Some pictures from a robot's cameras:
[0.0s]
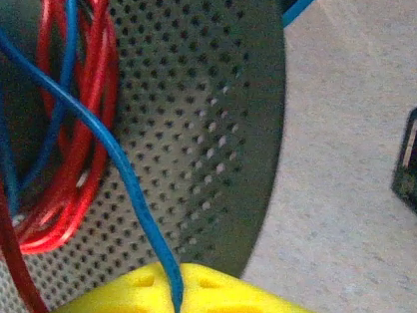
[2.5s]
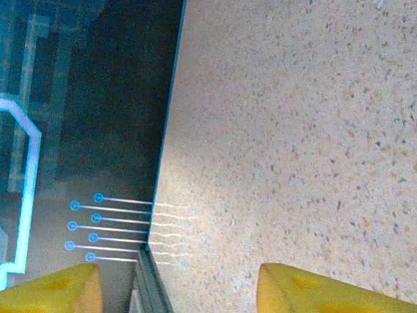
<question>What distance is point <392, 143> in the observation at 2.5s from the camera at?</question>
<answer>6.3 inches</answer>
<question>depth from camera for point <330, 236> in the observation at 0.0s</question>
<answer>13.7 inches</answer>
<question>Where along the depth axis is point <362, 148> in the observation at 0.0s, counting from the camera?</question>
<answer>15.5 inches</answer>
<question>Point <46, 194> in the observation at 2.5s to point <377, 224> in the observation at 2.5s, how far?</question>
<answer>23.7 inches</answer>
